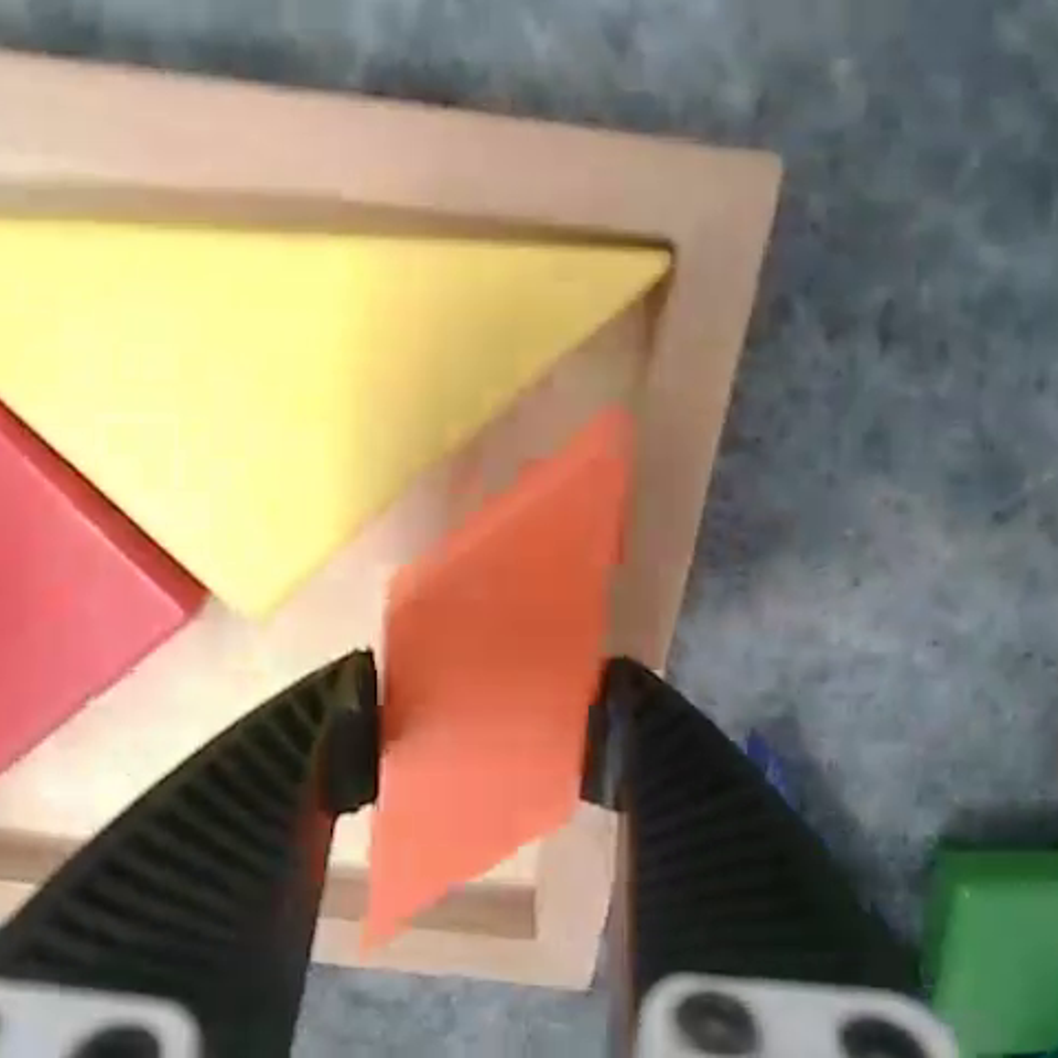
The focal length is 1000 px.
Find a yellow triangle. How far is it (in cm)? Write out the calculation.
Position in the image: (230, 355)
Opposite edges: (223, 603), (238, 226)
Apparent span = √((238 - 223)² + (603 - 226)²) = 377 px
Real span ≈ 4.8 cm
Depth = focal length · real span / apparent span = 1000 · 4.8 / 377 = 12.7 cm
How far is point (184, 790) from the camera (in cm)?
9.9
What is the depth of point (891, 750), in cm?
14.6
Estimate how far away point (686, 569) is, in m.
0.13
